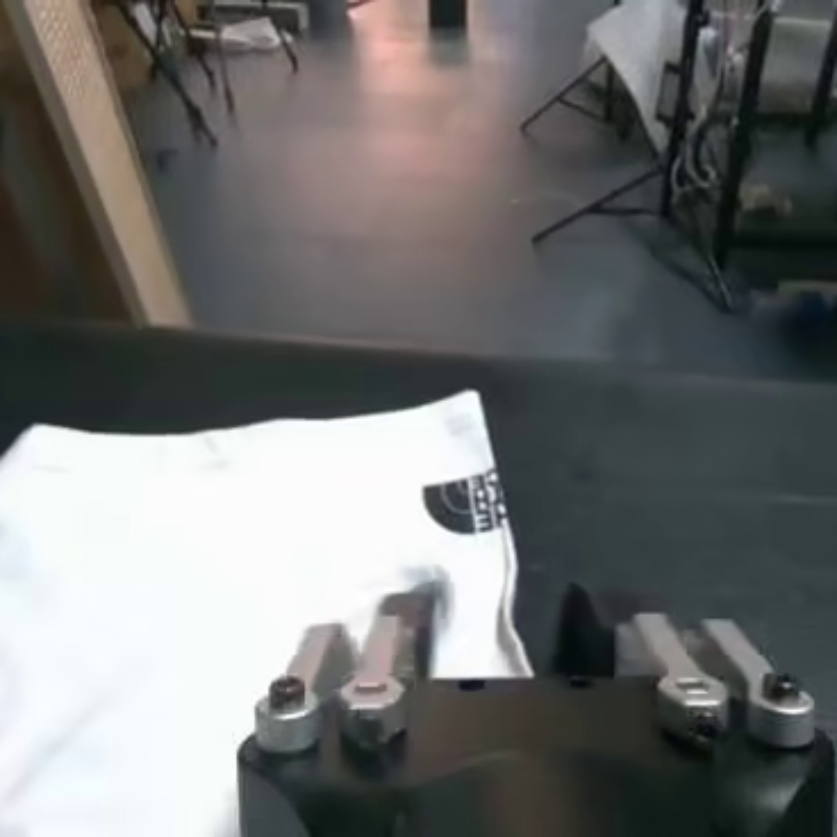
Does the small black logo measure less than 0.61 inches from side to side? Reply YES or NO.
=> NO
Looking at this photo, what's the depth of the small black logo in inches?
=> Around 10 inches
